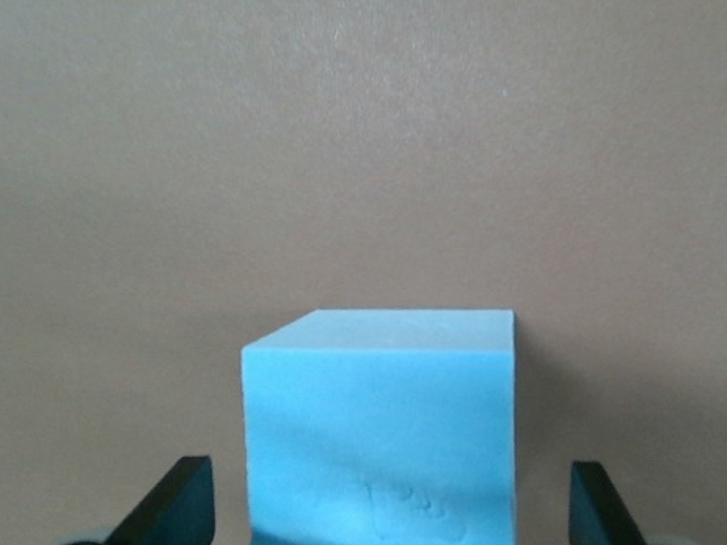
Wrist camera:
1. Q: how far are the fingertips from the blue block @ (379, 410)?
4.9 cm
